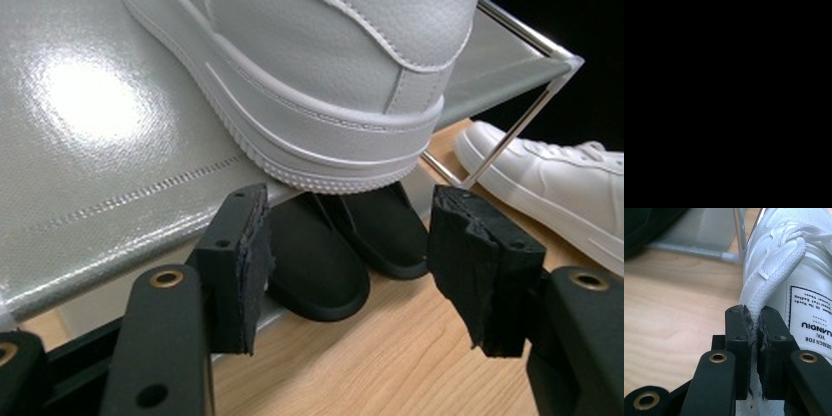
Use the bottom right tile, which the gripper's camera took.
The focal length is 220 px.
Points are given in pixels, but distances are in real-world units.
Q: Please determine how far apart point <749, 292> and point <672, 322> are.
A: 143 mm
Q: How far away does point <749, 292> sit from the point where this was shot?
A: 120 mm
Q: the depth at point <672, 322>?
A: 242 mm
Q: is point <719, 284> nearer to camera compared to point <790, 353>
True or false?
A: false
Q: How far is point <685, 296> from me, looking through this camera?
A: 258 mm
